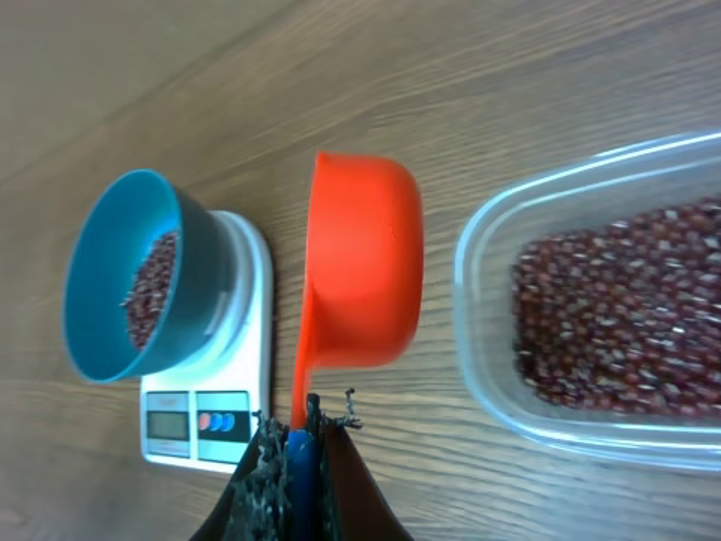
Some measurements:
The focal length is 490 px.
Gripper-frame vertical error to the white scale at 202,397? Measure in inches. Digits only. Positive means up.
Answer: -8
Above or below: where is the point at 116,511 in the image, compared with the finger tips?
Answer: Below
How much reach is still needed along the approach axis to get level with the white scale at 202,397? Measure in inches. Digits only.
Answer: 10
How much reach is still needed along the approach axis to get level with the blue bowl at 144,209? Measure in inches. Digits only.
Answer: 13
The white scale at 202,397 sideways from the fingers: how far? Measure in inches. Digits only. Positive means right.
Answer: -4
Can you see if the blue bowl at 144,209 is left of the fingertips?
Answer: Yes
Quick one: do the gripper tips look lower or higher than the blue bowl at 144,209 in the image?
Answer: Lower
